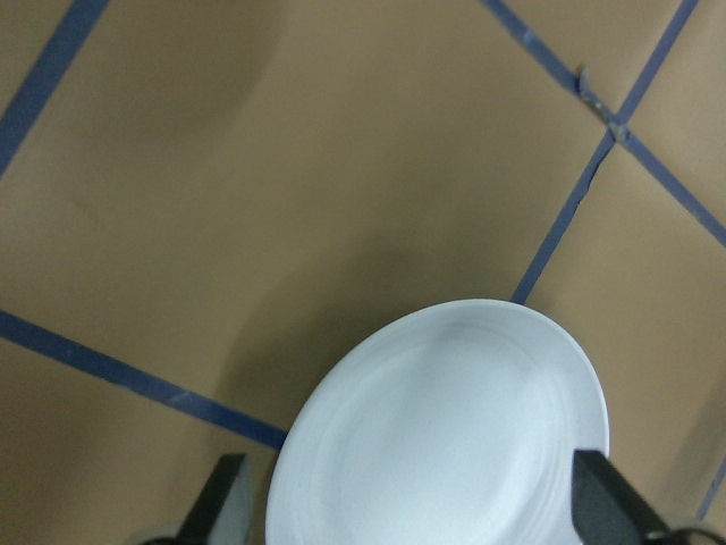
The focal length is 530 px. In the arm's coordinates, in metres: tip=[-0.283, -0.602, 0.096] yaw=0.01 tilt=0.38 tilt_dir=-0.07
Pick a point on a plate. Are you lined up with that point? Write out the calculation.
Plate: pixel (437, 437)
Where the gripper would land: (323, 376)
Gap right in the picture ≈ 0.070 m
Gap up in the picture ≈ -0.052 m
Picture right, in the arm's axes = (cos(yaw), sin(yaw)) = (cos(0.01), sin(0.01)) = (1.000, 0.010)
Picture up, in the arm's axes = (-sin(yaw), cos(yaw)) = (-0.010, 1.000)
Move = gap right × picture right + gap up × picture up = 0.070 × (1.000, 0.010) + (-0.052) × (-0.010, 1.000) = (0.071, -0.051) m
Goal = tip + move = (-0.283, -0.602) + (0.071, -0.051) = (-0.212, -0.653) m
Length of the move = √(0.071² + (-0.051)²) = 0.087 m
Lined up (within 0.02 m)? 0.087 ≥ 0.02, so no
